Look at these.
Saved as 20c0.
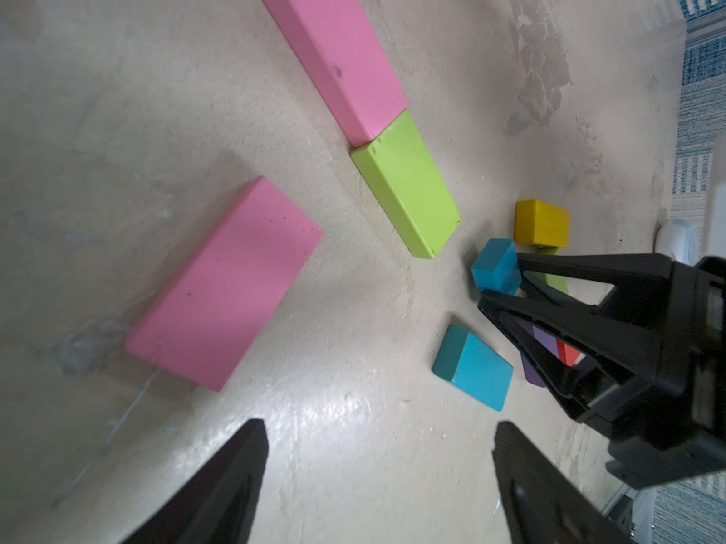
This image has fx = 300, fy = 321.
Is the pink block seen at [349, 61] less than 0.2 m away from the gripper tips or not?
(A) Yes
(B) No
A
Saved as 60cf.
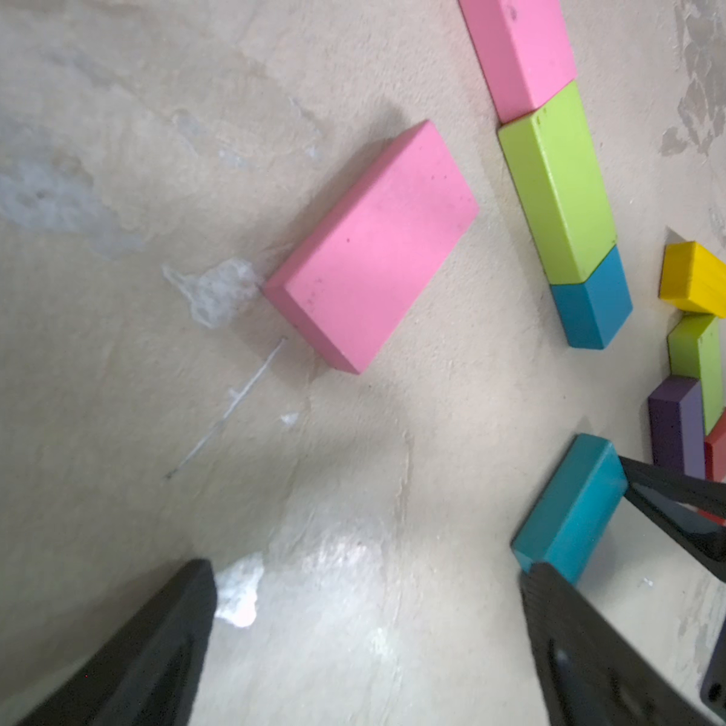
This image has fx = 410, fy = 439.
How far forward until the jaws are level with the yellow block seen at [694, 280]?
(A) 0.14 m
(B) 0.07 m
A
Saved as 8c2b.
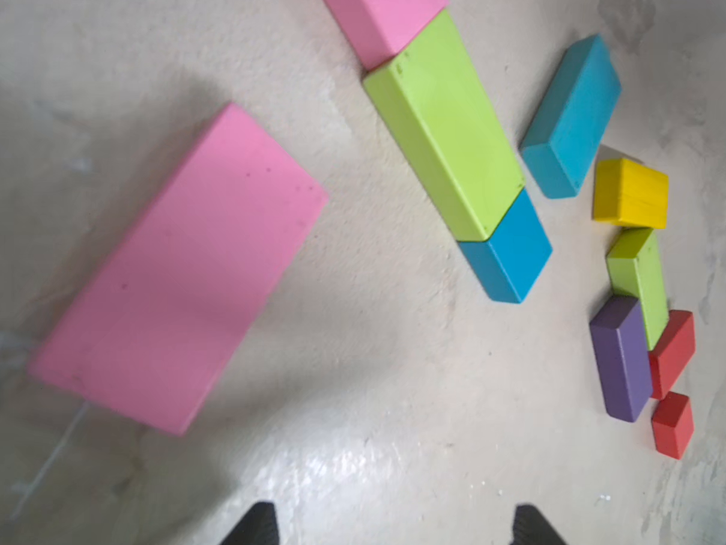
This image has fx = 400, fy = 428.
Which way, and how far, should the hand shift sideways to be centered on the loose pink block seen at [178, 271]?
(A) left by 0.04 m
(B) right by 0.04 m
A
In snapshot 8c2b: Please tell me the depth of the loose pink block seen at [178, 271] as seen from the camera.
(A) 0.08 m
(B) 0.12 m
A
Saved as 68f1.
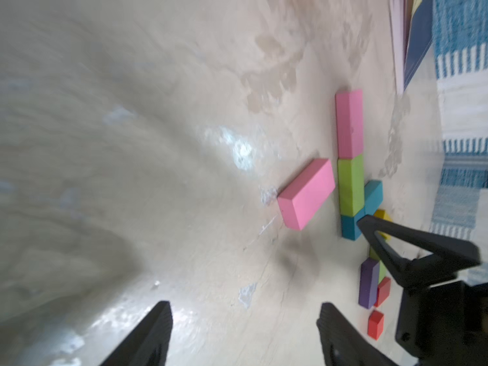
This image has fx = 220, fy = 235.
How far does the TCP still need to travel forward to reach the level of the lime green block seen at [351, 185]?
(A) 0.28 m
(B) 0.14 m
B
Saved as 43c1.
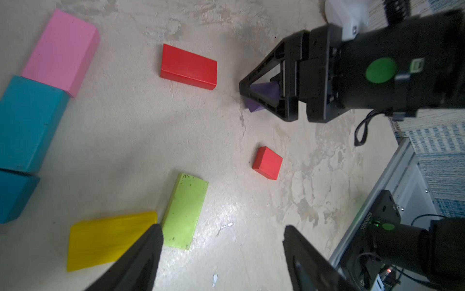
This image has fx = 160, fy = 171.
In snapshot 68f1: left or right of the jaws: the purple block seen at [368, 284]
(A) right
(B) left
A
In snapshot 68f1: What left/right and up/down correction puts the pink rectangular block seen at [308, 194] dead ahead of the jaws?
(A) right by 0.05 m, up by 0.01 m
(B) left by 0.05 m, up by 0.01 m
A
